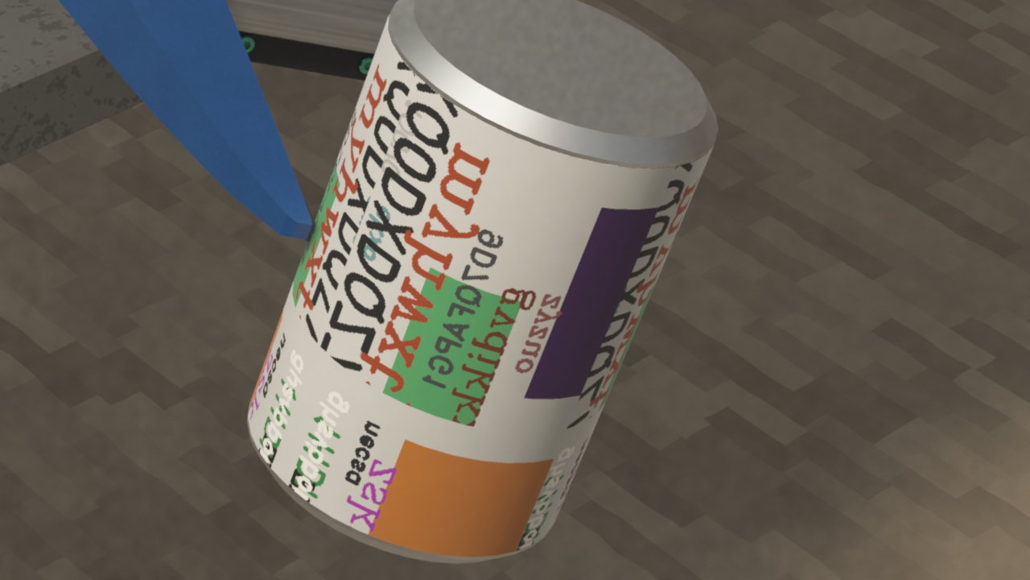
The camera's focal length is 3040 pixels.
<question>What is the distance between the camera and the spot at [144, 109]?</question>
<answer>7.9 feet</answer>
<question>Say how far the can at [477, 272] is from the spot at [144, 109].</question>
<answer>6.0 feet</answer>
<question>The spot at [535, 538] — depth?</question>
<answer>2.2 feet</answer>
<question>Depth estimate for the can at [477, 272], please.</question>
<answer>2.1 feet</answer>
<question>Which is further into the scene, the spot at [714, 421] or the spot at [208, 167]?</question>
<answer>the spot at [714, 421]</answer>
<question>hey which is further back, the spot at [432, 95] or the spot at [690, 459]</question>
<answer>the spot at [690, 459]</answer>
